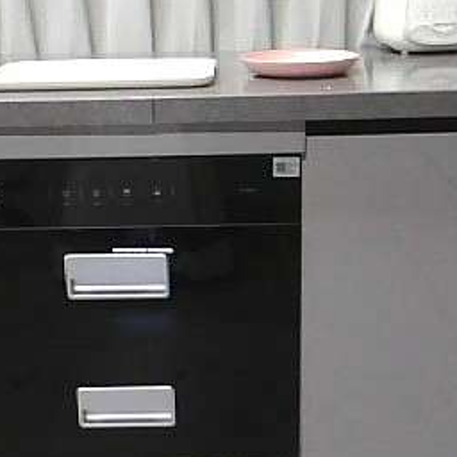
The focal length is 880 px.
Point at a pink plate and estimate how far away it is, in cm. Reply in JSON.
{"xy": [274, 61], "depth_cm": 143.6}
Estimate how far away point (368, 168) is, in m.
1.326
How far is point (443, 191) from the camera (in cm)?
133.6
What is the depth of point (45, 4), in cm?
187.0
